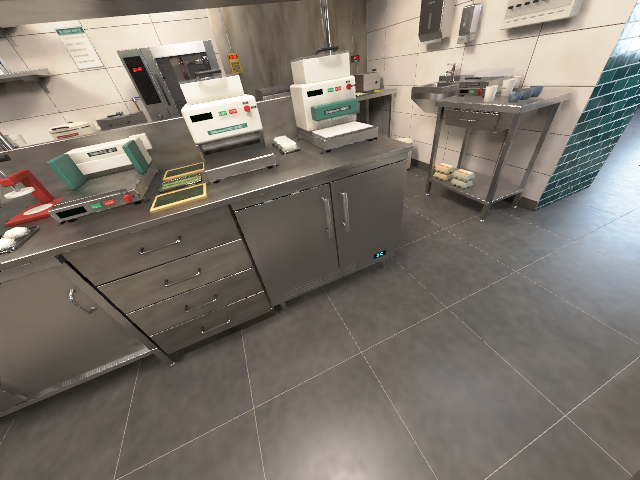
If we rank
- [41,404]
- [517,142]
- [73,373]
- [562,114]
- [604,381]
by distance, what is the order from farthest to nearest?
[517,142]
[562,114]
[41,404]
[73,373]
[604,381]

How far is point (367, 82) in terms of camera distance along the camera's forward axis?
3.05 meters

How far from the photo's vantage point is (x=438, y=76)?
2415mm

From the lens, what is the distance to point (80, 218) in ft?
3.08

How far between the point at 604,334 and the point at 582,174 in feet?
5.32

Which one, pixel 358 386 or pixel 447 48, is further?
pixel 447 48

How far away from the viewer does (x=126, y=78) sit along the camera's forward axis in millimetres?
2471

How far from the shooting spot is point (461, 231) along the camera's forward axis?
195.0 cm

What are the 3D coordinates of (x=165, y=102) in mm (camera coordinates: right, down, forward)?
(-1444, -1285, 2151)

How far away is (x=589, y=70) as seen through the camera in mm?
1474

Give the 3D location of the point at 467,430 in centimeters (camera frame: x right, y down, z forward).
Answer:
(60.7, 78.4, 94.8)

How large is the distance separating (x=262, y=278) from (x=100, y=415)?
3.518ft

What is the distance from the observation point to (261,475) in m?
0.92

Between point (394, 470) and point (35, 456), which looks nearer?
point (394, 470)

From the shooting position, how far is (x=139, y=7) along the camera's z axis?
107.4 centimetres

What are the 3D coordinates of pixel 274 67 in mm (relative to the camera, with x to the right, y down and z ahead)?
(-579, -2194, 2928)

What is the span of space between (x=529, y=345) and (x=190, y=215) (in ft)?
5.62

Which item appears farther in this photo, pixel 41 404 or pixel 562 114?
pixel 562 114

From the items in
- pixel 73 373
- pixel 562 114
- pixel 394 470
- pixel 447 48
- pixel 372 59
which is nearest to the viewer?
pixel 394 470

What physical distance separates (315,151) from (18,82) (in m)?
3.19

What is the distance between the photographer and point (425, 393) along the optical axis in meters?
1.07

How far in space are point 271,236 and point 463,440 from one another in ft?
3.83

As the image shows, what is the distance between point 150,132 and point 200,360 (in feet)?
4.33
